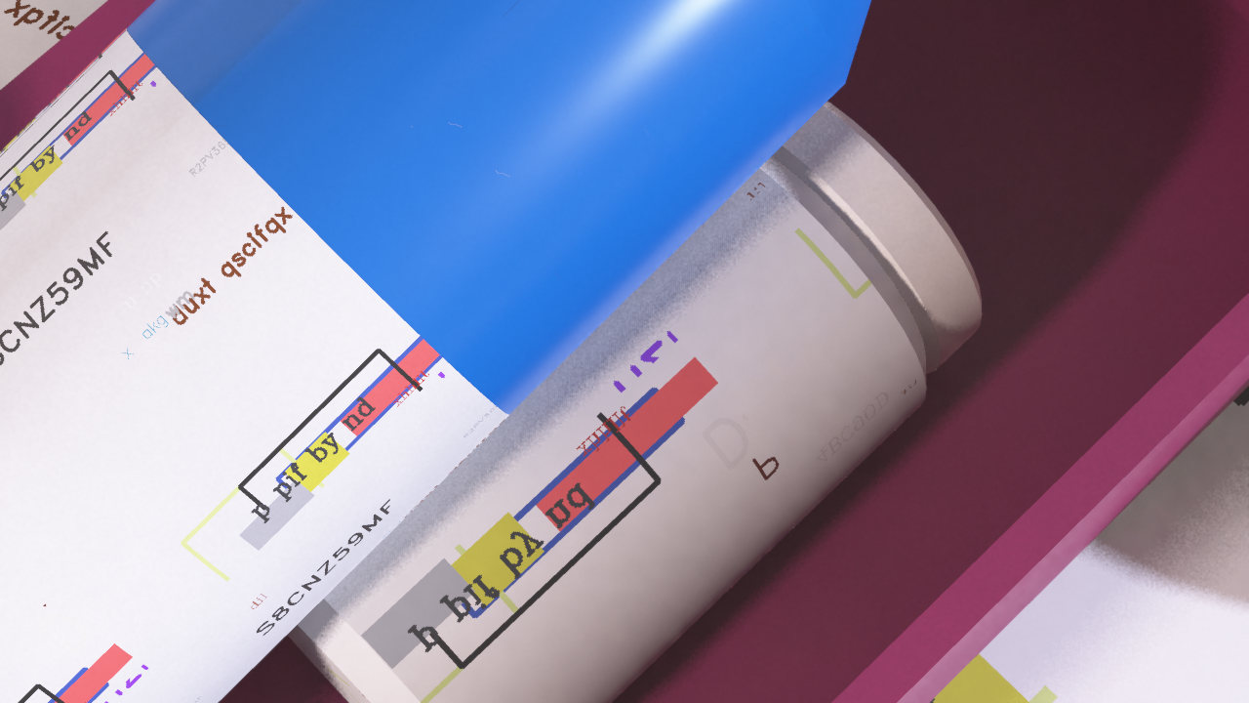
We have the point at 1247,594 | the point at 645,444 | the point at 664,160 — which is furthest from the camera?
the point at 1247,594

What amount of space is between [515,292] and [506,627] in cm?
7.9

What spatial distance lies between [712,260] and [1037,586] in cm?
8.8

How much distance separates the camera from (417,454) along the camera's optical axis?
434 millimetres

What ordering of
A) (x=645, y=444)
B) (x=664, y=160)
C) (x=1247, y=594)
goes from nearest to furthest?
1. (x=664, y=160)
2. (x=645, y=444)
3. (x=1247, y=594)

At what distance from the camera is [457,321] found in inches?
16.62

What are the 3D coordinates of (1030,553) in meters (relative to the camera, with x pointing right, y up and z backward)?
(0.064, -0.032, -0.435)

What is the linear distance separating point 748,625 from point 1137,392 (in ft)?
0.304

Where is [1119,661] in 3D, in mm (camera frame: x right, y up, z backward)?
(98, -61, -552)

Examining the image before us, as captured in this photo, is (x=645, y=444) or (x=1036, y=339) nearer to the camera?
(x=645, y=444)

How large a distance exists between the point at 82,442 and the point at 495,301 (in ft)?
0.214

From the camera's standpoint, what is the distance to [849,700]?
42.8cm

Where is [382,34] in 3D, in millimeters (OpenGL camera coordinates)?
(-36, 47, -413)

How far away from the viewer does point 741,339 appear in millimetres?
492

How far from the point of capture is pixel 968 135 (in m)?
0.579

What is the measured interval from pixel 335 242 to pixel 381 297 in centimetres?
1.1

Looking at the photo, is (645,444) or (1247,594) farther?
(1247,594)

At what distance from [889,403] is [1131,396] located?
75 mm

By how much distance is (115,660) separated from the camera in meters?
0.421

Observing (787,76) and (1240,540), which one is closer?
(787,76)

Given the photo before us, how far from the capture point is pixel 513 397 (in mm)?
445

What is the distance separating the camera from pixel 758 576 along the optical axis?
55.2 cm

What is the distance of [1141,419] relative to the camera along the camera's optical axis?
17.37 inches
